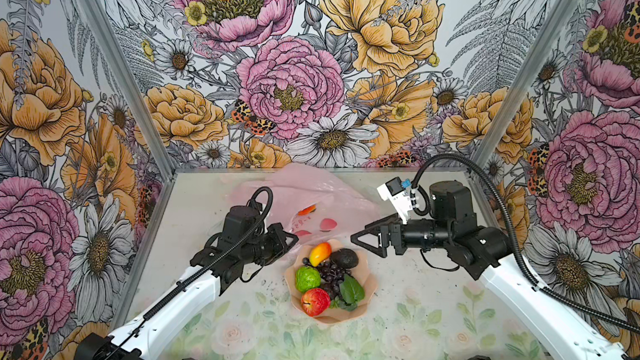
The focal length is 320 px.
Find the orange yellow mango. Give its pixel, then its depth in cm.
(320, 252), 92.0 cm
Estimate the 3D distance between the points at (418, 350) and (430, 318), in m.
0.091
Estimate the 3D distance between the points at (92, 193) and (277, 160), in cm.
62.6
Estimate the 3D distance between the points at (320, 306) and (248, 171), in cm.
67.2
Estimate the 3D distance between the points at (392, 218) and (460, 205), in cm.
13.6
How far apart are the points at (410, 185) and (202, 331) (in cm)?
65.3
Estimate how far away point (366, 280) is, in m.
0.908
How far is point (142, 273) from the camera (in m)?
0.969
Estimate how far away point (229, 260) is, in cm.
60.1
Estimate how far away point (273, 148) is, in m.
1.212
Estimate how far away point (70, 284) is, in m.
0.757
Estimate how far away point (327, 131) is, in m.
1.155
